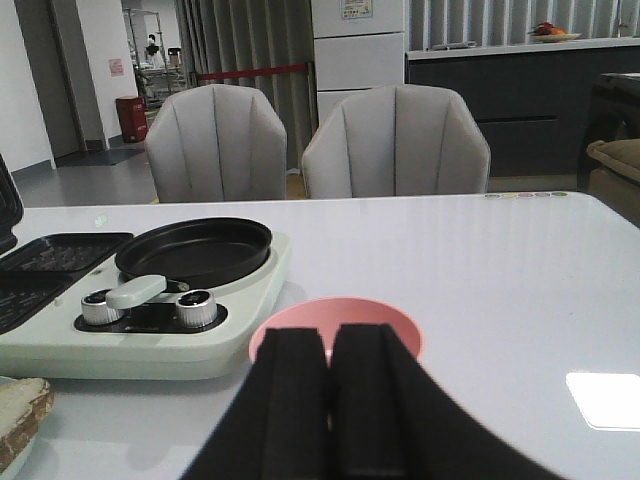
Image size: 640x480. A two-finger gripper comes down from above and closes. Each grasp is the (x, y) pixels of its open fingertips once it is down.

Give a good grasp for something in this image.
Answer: [[163, 321], [229, 307]]

